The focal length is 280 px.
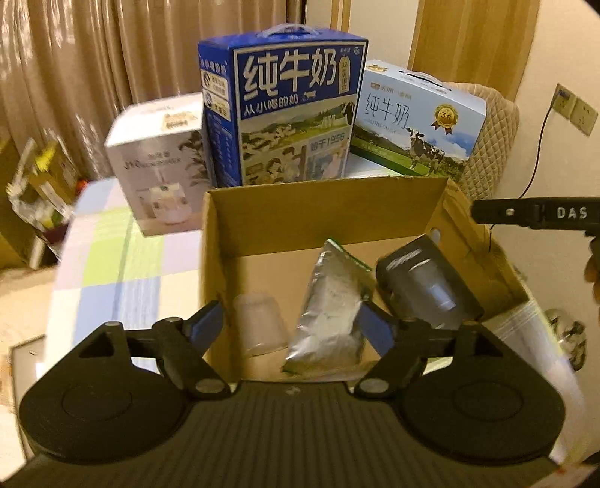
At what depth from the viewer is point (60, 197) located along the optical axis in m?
0.707

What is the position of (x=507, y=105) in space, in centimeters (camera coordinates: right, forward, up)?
(65.5, 59.4, 40.3)

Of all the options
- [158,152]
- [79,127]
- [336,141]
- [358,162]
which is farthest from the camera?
[79,127]

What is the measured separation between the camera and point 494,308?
272mm

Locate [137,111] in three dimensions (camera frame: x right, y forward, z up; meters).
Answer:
(-0.226, 0.332, 0.183)

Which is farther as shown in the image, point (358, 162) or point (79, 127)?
point (79, 127)

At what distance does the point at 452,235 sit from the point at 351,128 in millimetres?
236

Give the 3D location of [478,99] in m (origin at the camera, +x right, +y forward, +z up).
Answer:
(0.376, 0.424, 0.280)

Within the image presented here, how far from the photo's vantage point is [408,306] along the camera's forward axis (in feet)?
0.929

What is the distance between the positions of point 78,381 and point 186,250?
376 millimetres

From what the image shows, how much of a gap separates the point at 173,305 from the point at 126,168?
0.194 metres

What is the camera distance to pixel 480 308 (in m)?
0.245

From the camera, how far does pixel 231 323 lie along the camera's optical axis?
332mm

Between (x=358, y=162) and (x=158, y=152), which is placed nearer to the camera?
(x=158, y=152)

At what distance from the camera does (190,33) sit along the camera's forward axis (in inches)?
37.41

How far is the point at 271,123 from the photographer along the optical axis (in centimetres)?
33.3

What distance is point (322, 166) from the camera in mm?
460

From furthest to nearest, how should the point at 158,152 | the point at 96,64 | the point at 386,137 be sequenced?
the point at 96,64
the point at 386,137
the point at 158,152

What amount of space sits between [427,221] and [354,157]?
0.247m

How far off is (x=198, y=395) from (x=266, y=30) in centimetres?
37.5

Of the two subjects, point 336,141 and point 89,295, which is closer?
point 89,295

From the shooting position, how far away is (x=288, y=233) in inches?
14.98

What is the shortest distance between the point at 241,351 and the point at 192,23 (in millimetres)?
1307
